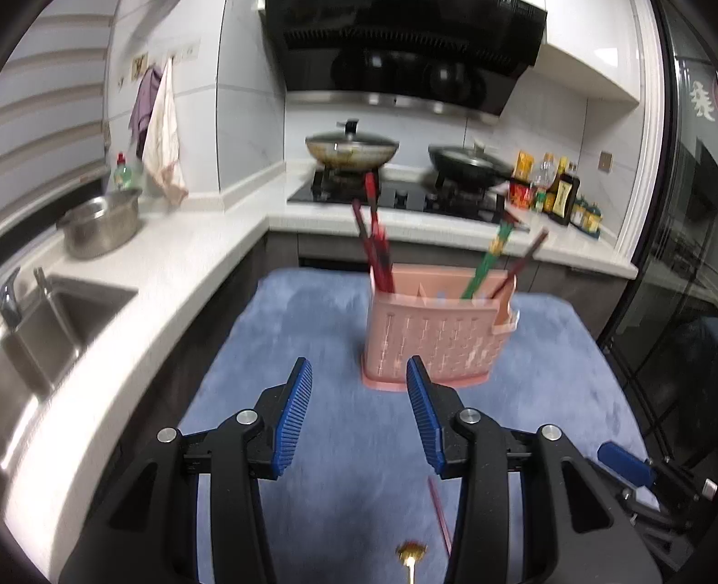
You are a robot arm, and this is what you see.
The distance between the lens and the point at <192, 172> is 63cm.
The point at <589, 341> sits 44cm from the camera.
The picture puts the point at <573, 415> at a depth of 30cm.
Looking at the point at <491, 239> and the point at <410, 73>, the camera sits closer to the point at <491, 239>.
